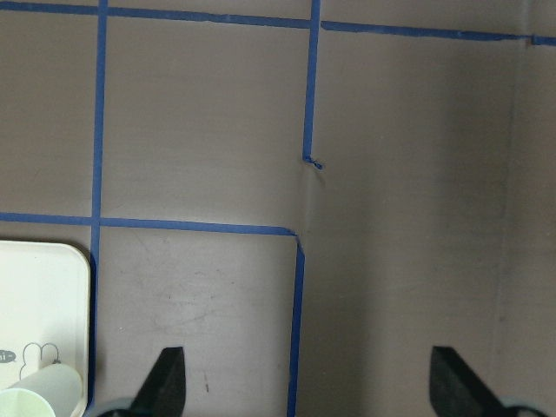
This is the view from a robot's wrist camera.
How far above or below the gripper's pointing line is the white cup located at column 50, row 393 in the wrist camera image, in inches? Number only. Use signs: + is up.
-6.2
what sideways move puts the gripper in line with the white cup located at column 50, row 393, in inches? Number only. Use signs: + is left.
9.8
From the tips of the fingers, how far forward along the approach axis is the white cup located at column 50, row 393, in inches? Number only.
9.2
